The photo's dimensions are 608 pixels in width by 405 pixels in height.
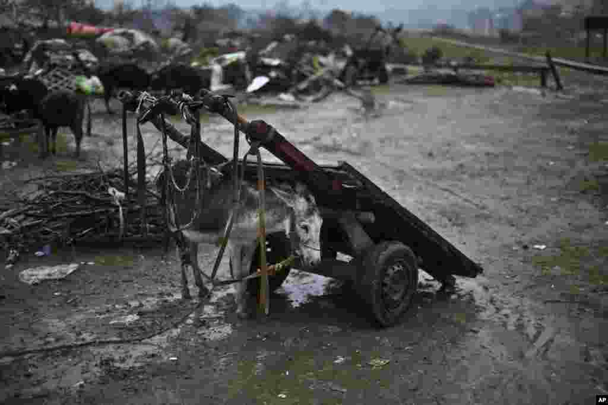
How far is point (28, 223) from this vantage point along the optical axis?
6.67 meters

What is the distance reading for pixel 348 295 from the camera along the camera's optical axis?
568 cm

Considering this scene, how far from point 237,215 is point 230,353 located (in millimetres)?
1036

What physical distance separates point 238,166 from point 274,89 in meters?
18.1

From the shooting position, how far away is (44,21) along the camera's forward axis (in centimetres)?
2222

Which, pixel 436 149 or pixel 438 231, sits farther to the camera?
pixel 436 149

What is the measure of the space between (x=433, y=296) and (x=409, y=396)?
1773mm

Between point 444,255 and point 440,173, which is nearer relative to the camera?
point 444,255

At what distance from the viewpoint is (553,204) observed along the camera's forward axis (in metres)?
8.42

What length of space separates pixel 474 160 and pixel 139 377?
8536mm

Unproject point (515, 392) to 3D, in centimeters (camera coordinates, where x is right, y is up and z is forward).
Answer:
(138, -125, 400)

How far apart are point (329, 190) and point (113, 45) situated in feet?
78.9

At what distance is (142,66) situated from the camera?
21109mm

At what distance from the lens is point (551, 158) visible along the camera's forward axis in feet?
36.5

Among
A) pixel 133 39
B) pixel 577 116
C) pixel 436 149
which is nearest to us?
pixel 436 149

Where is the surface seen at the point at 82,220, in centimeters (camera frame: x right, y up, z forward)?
(-249, -20, 687)

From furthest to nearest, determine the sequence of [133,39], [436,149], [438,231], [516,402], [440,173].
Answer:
[133,39] > [436,149] > [440,173] > [438,231] > [516,402]

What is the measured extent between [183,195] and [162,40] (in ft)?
97.9

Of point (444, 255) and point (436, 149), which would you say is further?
point (436, 149)

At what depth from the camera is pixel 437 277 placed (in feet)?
18.2

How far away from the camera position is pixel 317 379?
4.18 m

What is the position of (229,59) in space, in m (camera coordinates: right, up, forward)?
(-2.75, 5.28, 22.53)

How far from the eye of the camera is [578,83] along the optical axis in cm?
2242
